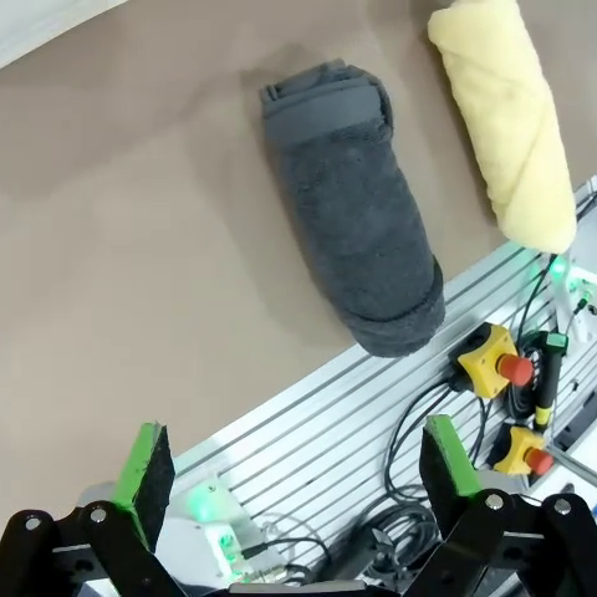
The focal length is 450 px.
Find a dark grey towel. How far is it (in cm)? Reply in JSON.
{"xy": [327, 115], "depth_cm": 24.0}
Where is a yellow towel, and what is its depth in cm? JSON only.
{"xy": [501, 90], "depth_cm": 29.7}
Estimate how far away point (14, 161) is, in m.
0.244
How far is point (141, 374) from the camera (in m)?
0.309
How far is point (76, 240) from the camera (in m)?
0.272
